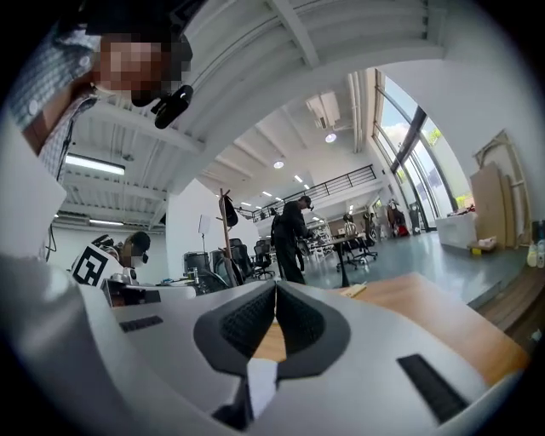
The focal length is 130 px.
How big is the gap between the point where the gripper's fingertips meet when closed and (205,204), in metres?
4.141

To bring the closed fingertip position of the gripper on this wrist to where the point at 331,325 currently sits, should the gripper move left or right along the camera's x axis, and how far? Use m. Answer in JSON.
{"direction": "right", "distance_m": 0.033}

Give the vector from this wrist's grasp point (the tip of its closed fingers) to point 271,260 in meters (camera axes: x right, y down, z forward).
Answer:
(-0.112, 1.200, 3.711)

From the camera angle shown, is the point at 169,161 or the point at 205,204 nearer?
the point at 169,161

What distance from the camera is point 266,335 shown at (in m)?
0.397

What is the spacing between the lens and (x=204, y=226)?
265.4 cm

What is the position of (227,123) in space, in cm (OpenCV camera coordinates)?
(-65.4, -132.9, 147.4)

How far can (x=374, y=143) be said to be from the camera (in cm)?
387.6

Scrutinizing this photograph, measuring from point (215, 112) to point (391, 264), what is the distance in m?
3.725

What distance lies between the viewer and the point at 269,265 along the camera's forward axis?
12.622ft

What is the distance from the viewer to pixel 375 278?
62.76 inches

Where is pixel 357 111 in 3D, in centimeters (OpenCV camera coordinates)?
(268.1, -350.8, 303.7)

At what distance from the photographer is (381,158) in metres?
3.773

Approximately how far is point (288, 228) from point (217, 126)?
1783 mm

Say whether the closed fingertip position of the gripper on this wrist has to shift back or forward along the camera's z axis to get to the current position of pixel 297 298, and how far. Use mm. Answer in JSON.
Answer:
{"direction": "back", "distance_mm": 31}

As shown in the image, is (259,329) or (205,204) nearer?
(259,329)

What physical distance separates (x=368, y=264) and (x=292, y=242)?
6.350ft

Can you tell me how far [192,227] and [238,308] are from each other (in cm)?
370.0

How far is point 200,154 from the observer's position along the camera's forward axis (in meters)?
1.809

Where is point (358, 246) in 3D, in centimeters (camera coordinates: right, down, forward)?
(179.0, 58.5, 243.5)

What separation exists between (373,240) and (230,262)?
3.045 m

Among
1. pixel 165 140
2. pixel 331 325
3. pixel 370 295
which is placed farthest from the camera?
pixel 165 140

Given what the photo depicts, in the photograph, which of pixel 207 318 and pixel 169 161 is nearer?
pixel 207 318

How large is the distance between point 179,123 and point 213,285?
2099 mm

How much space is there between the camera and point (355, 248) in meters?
2.420

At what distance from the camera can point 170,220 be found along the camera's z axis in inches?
100.61

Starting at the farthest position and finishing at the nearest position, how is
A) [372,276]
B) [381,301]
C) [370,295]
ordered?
1. [372,276]
2. [370,295]
3. [381,301]
